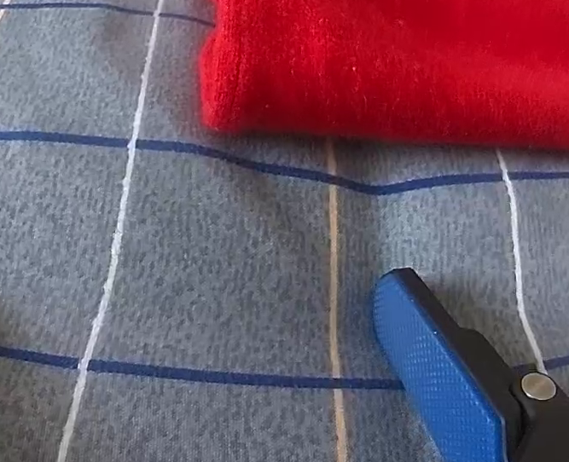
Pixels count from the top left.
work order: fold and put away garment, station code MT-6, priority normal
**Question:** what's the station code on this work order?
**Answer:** MT-6

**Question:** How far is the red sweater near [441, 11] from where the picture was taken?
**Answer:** 13.9 centimetres

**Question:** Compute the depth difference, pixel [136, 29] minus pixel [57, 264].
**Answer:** 4.4 centimetres

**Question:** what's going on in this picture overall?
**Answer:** a piece of soft red fabric lies at the top right on a grey cloth patterned with blue, white and tan lines. a blue and black gripper finger reaches in from the bottom right. the grey cloth looks a little wrinkled.

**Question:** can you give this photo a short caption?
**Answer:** folded red fabric on checked grey cloth

